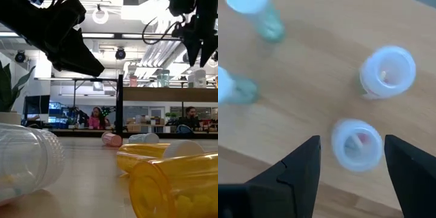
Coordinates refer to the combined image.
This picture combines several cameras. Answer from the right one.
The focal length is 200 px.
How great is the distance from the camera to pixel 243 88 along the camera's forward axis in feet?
0.530

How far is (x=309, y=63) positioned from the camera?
0.613 feet

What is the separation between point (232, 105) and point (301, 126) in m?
0.066

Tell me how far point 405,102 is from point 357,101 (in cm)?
4.8

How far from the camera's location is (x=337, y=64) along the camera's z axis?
187 mm

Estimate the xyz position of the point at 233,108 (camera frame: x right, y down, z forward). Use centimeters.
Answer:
(-8.6, -0.1, 18.4)

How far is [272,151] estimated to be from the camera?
7.26 inches

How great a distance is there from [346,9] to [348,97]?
0.085m

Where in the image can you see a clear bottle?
(357, 145)

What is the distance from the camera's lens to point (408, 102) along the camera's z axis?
0.189 m

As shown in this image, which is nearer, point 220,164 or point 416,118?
point 416,118

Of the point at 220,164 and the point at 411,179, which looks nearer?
the point at 411,179

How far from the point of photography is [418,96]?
7.43 inches

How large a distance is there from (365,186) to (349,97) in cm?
8.6

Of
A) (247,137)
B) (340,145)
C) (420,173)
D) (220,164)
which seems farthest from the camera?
(220,164)

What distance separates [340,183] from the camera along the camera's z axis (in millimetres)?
185

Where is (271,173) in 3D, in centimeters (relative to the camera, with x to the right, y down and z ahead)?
(-1.8, 2.1, 6.5)

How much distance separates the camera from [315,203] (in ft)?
1.090
